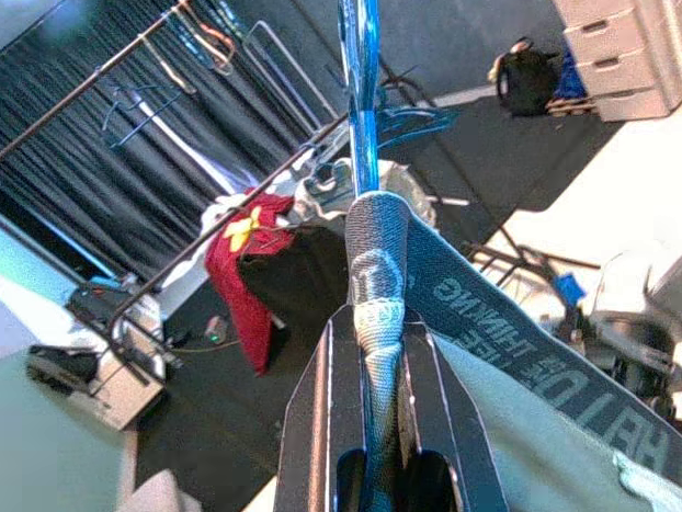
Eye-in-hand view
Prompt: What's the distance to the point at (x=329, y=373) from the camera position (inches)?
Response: 3.1

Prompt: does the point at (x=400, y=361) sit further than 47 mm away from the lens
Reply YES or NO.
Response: YES.

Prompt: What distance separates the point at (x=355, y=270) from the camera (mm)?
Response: 94

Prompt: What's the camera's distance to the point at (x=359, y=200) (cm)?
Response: 9.9

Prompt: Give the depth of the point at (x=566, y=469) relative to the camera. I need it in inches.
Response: 4.4

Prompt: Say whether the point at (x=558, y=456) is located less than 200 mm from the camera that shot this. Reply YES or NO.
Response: YES.

